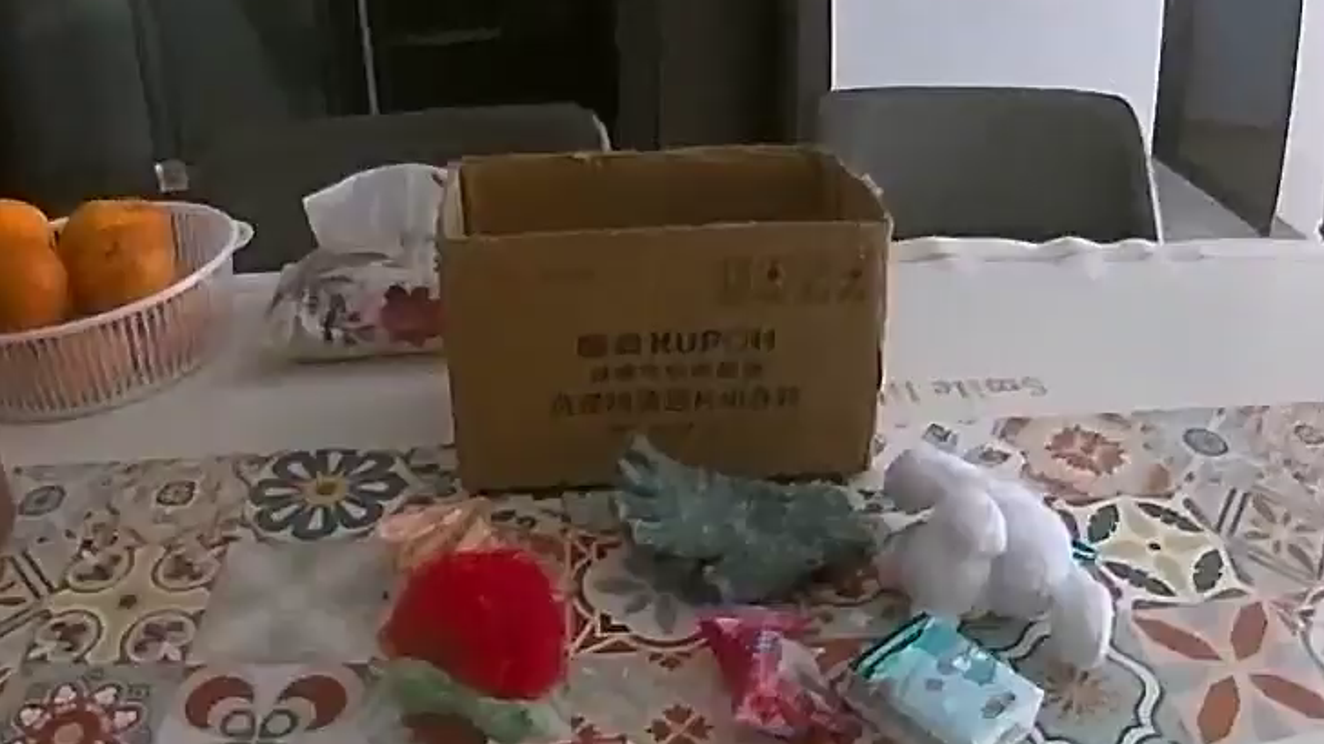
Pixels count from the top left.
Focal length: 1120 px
[request] Can you tell me if the red pompom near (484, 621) is narrow enough for a gripper that opens to 2 in?
[reply] no
[request] To place the red pompom at the cardboard box near (697, 301), which direction across the image would it travel, left or right?
[reply] right
[request] Image question: is the red pompom up or down from the cardboard box near (697, 301)?
[reply] down
